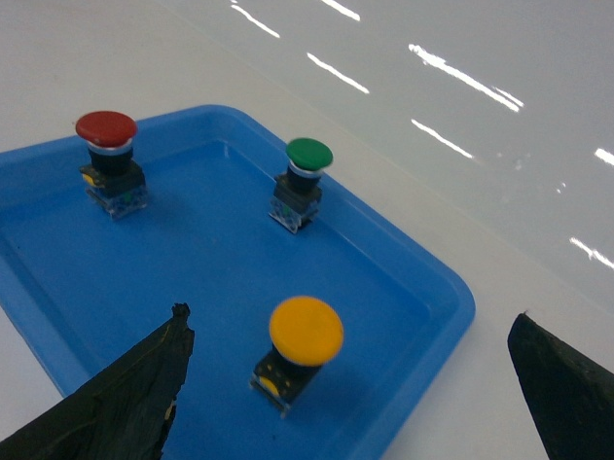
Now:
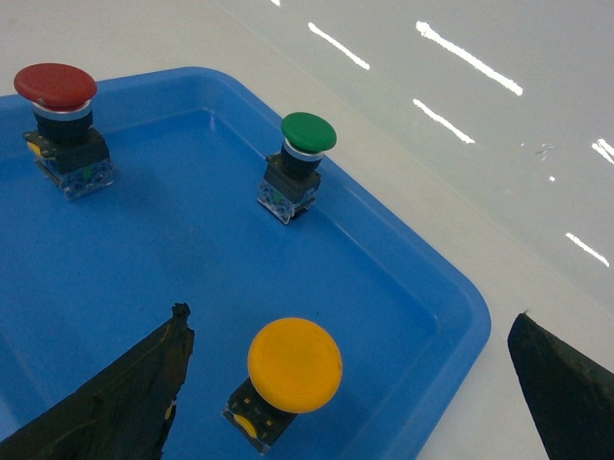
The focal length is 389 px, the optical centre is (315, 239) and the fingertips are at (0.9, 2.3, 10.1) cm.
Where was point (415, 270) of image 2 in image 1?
[409, 267]
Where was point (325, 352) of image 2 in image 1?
[329, 321]
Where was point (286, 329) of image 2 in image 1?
[298, 305]
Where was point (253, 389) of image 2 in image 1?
[274, 352]
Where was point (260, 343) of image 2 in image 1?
[277, 316]
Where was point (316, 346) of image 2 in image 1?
[322, 317]
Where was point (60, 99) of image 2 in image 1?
[110, 138]
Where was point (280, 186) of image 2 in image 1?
[288, 200]
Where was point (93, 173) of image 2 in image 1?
[132, 197]
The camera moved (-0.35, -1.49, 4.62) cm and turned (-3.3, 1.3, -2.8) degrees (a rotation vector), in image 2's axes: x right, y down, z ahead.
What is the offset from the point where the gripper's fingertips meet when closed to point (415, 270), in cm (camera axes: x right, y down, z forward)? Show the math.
Match in image 1: (409, 267)
Lens distortion: small
Without the rotation = (409, 267) rotated by (3.3, -1.3, 2.8) degrees = (399, 249)
Disparity in y = 249 - 270 = -21 px
Pixels from centre = 249 - 239 = 10 px
Depth = (focal length * move down - pixels from centre * move ahead) / disparity = (389 * (-1.49) - 10 * 4.62) / (-21) = (-579.61 - 46.2) / (-21) = -625.81 / (-21) = 29.8 cm
Right of the camera = (x - centre x) * depth / focal length = (415 - 315) * 29.8 / 389 = 7.7 cm
Down from the camera = (y - centre y) * depth / focal length = (270 - 239) * 29.8 / 389 = 2.4 cm
From the fingertips = (right, down, depth) - fingertips = (7.7, 2.4, 29.8) - (0.9, 2.3, 10.1) = (6.8, 0.1, 19.7) cm
If I closed now, would that point be between the fingertips? no
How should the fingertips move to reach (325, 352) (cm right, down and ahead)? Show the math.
Match in image 1: (329, 321)
Lens distortion: small
Without the rotation = (329, 321) rotated by (3.3, -1.3, 2.8) degrees = (317, 298)
Disparity in y = 298 - 352 = -54 px
Pixels from centre = 298 - 239 = 59 px
Depth = (focal length * move down - pixels from centre * move ahead) / disparity = (389 * (-1.49) - 59 * 4.62) / (-54) = (-579.61 - 272.58) / (-54) = -852.19 / (-54) = 15.8 cm
Right of the camera = (x - centre x) * depth / focal length = (325 - 315) * 15.8 / 389 = 0.4 cm
Down from the camera = (y - centre y) * depth / focal length = (352 - 239) * 15.8 / 389 = 4.6 cm
From the fingertips = (right, down, depth) - fingertips = (0.4, 4.6, 15.8) - (0.9, 2.3, 10.1) = (-0.5, 2.3, 5.7) cm
If I closed now, would that point be between the fingertips? no
